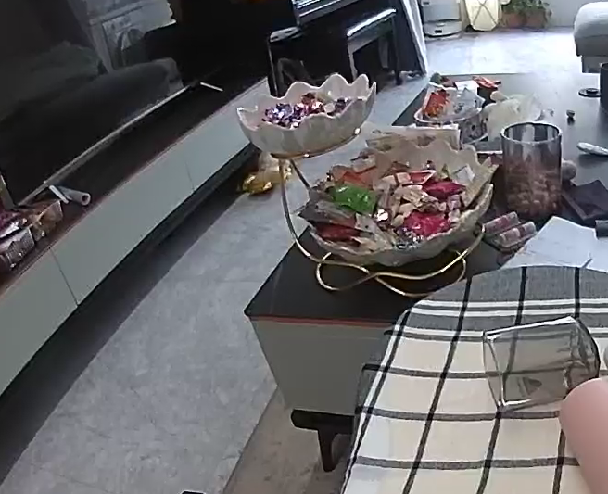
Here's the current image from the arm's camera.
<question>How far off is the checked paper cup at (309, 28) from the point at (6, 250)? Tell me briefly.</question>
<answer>I don't see a checked paper cup.</answer>
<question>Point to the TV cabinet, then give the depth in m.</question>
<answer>(31, 281), 1.41m</answer>
